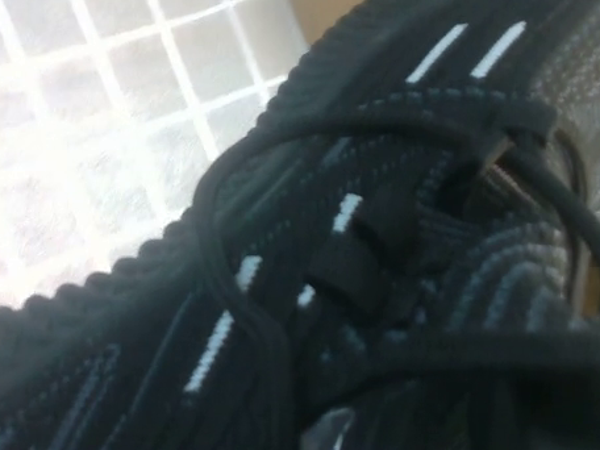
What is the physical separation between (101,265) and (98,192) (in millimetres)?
37

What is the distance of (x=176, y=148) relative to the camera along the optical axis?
420mm

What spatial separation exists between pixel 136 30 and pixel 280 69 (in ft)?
0.278

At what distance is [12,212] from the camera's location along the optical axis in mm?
379

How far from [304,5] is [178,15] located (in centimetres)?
7.0

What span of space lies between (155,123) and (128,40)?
46mm

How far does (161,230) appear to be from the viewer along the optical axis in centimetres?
41.0

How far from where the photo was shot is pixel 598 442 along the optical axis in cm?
8.1

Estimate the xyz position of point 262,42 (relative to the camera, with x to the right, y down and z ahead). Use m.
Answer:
(-0.021, -0.104, 0.449)

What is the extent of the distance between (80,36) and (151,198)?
0.092 m

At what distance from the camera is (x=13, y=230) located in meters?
0.379

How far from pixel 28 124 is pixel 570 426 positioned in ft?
1.151

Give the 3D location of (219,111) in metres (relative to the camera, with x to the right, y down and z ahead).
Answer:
(-0.044, -0.063, 0.433)

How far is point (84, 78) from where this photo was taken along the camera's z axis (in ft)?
1.325

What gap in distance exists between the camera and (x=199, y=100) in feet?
1.407

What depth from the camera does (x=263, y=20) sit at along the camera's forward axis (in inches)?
17.75

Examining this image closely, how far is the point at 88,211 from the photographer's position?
0.396m

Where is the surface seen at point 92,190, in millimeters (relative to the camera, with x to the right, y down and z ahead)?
(-106, -18, 398)
